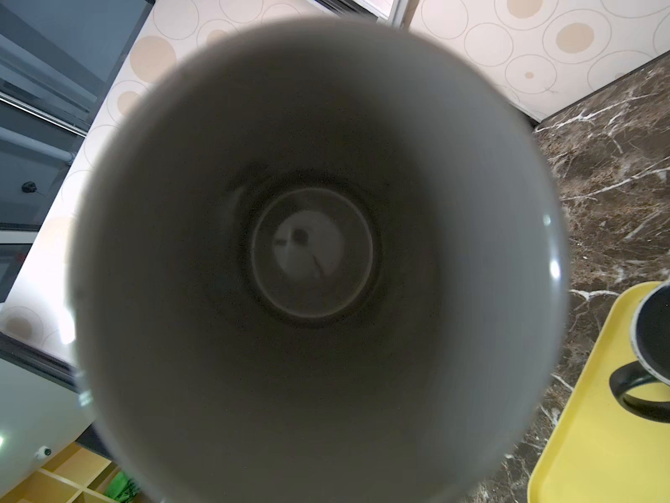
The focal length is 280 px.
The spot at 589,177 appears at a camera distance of 433 mm.
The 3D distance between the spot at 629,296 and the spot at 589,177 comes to 230 mm.
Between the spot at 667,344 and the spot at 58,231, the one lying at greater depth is the spot at 58,231.
